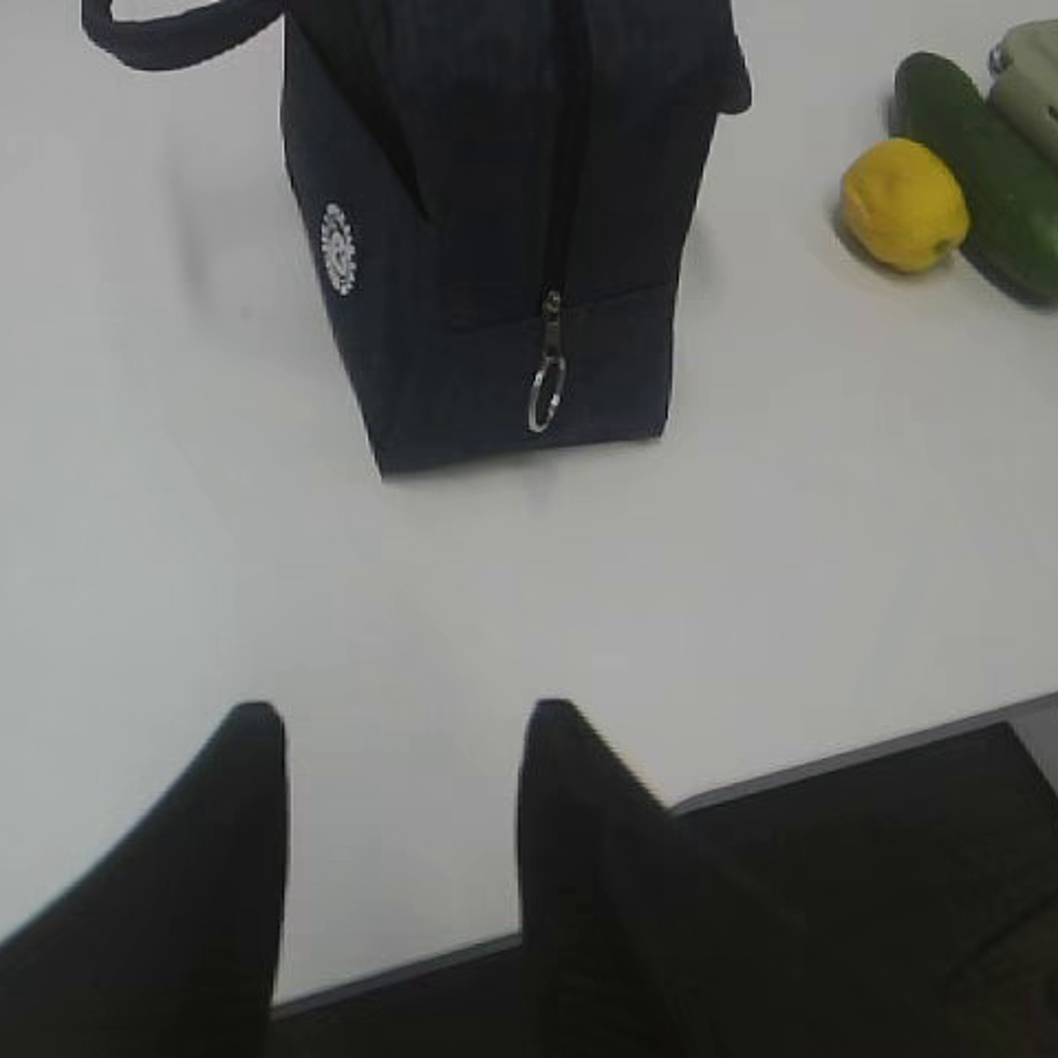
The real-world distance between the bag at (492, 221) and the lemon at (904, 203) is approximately 24.4cm.
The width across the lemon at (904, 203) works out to 6.0cm.
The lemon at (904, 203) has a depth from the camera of 47.2cm.
